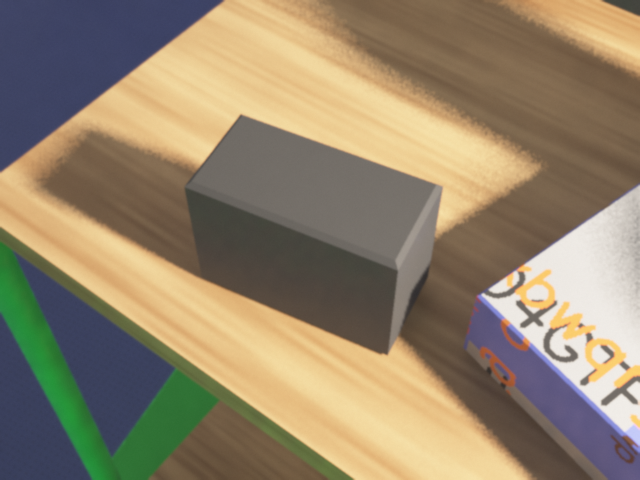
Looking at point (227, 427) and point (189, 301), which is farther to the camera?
point (227, 427)

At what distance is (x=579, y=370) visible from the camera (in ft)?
0.671

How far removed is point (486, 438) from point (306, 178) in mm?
81

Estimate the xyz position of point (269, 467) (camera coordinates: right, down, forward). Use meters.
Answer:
(-0.029, 0.131, 0.500)

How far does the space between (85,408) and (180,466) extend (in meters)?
0.129

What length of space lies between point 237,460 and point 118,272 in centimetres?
27.4

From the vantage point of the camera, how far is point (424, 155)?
11.14 inches

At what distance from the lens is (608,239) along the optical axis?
22.8cm

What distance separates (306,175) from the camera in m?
0.220

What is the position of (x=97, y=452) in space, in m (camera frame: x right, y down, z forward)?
(-0.106, 0.101, 0.414)

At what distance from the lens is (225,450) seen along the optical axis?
0.506 meters

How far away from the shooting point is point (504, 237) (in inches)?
10.34

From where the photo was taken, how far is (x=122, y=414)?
57.35 inches

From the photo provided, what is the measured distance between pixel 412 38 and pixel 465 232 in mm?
90

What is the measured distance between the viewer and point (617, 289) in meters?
0.218

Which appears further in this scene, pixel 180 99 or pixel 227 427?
pixel 227 427

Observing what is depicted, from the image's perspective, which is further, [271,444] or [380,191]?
[271,444]
